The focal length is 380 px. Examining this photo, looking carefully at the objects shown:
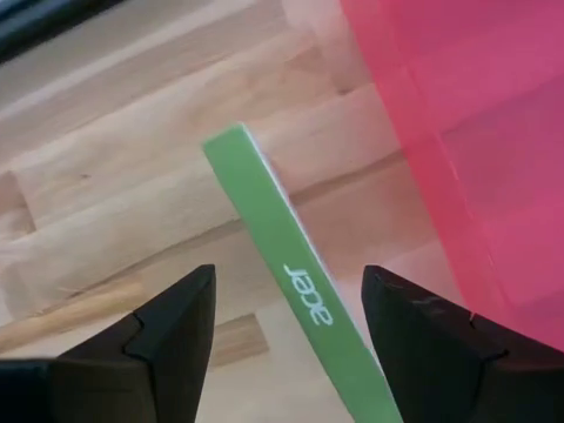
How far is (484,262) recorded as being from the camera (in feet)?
0.66

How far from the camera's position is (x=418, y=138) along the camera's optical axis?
202 millimetres

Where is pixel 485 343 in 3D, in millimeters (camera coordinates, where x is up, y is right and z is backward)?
(-22, 34, -65)

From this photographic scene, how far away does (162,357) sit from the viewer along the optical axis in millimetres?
61

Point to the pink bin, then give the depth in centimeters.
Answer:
(498,153), 20.1 centimeters

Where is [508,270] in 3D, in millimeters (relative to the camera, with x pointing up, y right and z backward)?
(-30, 115, -201)

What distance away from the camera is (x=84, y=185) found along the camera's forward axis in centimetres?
20.8

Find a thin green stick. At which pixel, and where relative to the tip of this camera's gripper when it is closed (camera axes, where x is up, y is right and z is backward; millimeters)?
(276,246), offset (9, -4, -12)

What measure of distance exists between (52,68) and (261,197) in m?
0.17

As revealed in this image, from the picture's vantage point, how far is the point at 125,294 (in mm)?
208

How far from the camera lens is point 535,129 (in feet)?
0.66

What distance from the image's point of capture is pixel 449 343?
0.07m

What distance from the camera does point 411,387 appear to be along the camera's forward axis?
0.08 meters

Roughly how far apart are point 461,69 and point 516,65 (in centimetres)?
2.7

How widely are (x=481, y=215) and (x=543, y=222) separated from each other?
1.20 inches

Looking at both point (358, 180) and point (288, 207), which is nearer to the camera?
point (288, 207)

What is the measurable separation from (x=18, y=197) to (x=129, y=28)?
116 millimetres

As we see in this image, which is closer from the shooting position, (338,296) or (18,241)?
(338,296)

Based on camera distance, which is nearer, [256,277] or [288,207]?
[288,207]
